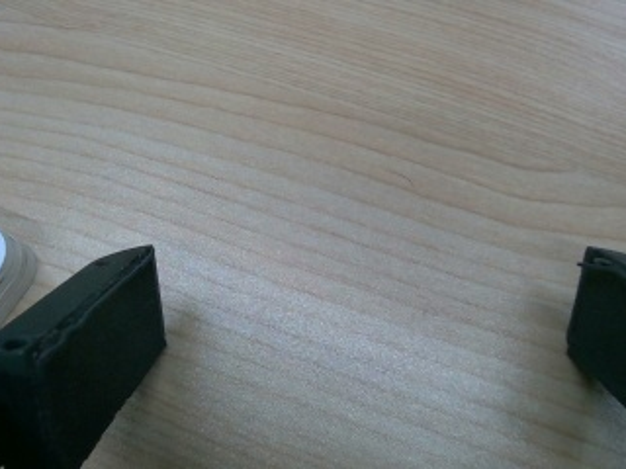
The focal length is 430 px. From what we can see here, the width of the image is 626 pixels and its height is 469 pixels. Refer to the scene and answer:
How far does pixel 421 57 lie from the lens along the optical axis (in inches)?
5.35

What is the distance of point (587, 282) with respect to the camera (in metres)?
0.078

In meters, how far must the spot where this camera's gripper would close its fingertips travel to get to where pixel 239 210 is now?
0.035

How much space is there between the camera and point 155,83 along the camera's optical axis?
134 millimetres

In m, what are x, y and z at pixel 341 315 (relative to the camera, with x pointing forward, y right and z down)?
(0.099, 0.007, 0.019)

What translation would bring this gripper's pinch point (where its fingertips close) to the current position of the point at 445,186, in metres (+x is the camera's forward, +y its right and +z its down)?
(0.002, 0.024, -0.021)

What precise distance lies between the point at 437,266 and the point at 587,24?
108 mm

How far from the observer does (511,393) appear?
0.295ft

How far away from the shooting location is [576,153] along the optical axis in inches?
4.63

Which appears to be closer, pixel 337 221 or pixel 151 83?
pixel 337 221

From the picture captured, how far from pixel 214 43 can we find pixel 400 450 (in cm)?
13.1

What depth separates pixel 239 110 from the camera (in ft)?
0.421

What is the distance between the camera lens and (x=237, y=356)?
96 mm

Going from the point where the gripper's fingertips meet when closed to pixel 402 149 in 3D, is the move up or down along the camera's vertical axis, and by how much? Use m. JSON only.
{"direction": "up", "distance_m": 0.033}

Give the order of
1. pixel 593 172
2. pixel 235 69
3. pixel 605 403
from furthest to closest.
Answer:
pixel 235 69, pixel 593 172, pixel 605 403

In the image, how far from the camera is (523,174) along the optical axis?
4.52 inches

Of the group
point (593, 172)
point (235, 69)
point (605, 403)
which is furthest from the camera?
point (235, 69)

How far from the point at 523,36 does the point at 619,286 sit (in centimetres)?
10.3

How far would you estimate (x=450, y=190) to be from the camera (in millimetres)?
113

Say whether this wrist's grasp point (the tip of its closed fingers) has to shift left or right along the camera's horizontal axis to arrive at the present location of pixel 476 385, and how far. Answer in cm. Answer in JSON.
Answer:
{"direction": "right", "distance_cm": 2.3}

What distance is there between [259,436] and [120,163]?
0.082m

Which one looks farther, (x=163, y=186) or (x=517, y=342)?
(x=163, y=186)

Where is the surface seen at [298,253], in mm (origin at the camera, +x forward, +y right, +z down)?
(107, -4, 5)

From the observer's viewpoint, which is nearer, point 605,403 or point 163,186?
point 605,403

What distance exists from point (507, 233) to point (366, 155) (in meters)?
0.043

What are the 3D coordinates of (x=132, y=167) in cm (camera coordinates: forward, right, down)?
(12.0, -5.0, -1.9)

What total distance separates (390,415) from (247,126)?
87 millimetres
